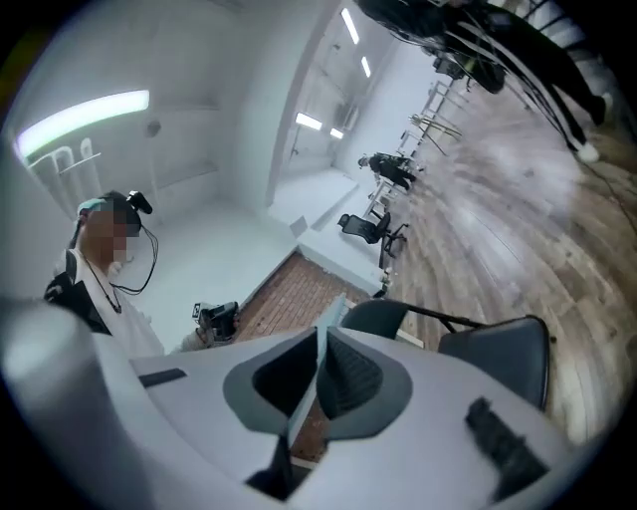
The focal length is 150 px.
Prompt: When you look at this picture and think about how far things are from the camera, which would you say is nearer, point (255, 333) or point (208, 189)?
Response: point (255, 333)

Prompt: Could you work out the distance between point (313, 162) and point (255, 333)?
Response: 5.72 meters

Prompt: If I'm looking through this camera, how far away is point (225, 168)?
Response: 1.89 meters

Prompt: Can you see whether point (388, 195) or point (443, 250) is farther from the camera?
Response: point (388, 195)

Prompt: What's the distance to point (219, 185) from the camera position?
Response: 2.11 meters

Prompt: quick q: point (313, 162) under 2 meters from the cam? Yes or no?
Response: no

